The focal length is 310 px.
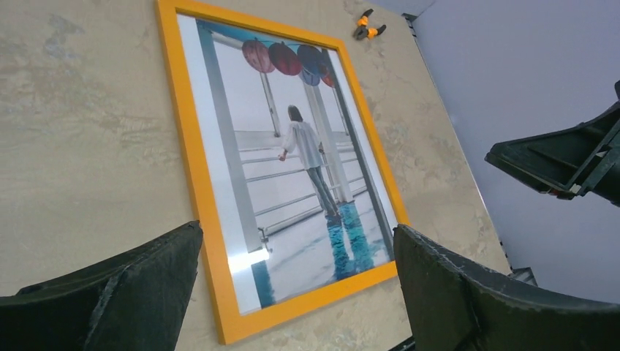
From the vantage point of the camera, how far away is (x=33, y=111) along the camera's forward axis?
0.29 m

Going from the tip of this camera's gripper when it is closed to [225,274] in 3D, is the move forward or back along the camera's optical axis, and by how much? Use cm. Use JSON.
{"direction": "forward", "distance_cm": 18.2}

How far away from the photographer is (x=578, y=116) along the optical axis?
63.8 cm

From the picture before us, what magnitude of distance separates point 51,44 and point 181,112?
0.464ft

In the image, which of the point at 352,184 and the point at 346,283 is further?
the point at 352,184

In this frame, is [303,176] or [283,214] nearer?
[283,214]

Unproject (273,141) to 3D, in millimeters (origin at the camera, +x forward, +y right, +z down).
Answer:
(438, -57, -51)

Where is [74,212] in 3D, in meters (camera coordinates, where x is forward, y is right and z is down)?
(0.284, -0.220, 0.031)

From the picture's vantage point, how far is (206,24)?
0.44 m

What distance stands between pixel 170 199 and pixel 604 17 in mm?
830

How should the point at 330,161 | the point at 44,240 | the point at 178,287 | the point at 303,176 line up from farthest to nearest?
the point at 330,161 > the point at 303,176 > the point at 44,240 > the point at 178,287

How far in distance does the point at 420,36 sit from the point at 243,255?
0.84m

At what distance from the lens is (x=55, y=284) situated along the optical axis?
0.08 meters

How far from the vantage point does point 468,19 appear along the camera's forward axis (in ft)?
2.63

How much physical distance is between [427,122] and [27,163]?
26.89 inches

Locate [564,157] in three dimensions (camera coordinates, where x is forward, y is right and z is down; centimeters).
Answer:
(31.7, 25.5, -2.1)

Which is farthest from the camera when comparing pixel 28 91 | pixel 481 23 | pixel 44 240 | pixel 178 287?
pixel 481 23

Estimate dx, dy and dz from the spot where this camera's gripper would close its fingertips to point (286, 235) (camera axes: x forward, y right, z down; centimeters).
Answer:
(25.0, -2.8, 4.7)

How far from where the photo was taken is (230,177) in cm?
38.1

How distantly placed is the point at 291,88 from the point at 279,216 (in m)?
0.21

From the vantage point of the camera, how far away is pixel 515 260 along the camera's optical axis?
29.61 inches

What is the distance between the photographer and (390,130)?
61.8 centimetres

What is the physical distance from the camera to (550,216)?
691mm

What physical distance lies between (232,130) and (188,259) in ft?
0.98

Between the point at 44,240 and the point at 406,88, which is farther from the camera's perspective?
the point at 406,88

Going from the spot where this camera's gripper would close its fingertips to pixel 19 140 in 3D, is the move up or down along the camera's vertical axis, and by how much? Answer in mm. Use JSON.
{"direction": "up", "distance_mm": 58}

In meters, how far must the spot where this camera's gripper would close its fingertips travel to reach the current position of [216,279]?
0.21
